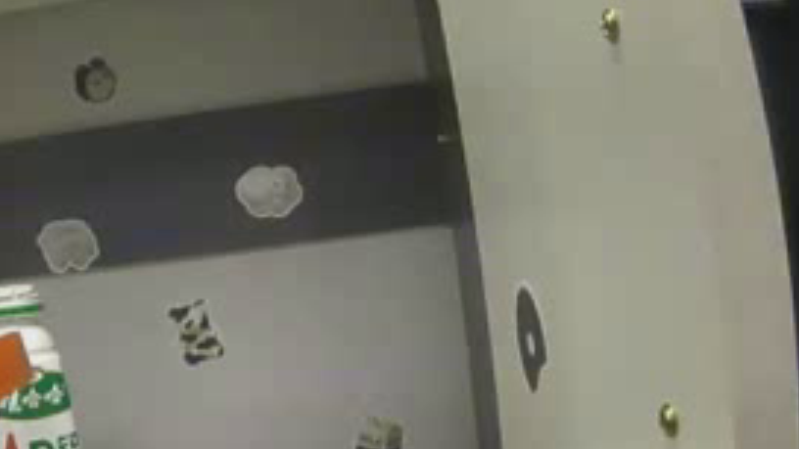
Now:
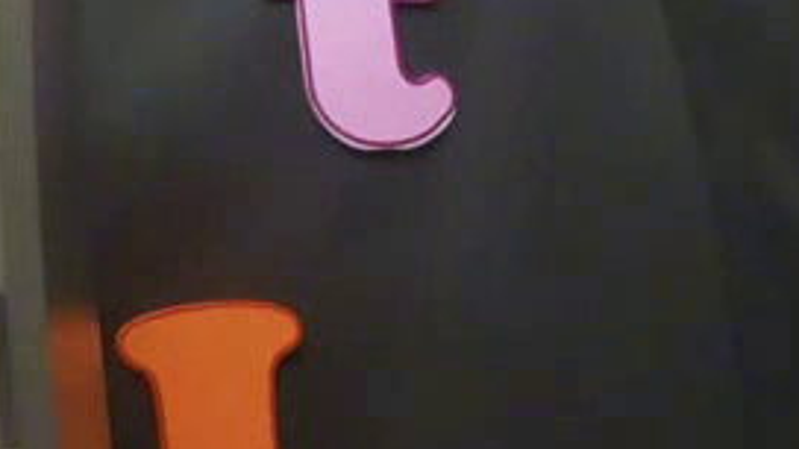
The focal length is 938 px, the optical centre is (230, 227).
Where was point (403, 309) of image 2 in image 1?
hidden
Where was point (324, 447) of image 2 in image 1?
hidden
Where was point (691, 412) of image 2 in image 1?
out of view
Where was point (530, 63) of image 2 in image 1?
out of view
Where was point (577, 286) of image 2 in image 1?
out of view
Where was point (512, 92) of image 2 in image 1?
out of view
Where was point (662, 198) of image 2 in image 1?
out of view
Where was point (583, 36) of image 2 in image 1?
out of view
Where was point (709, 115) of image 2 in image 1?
out of view
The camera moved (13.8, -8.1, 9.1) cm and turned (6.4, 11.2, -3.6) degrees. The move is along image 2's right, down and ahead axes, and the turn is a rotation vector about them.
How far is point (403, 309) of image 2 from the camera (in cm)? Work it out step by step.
Match in image 1: hidden, so can't triangulate
Depth by eye ≈ 87.3 cm
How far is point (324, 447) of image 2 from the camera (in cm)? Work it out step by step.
Match in image 1: hidden, so can't triangulate
Depth by eye ≈ 85.3 cm
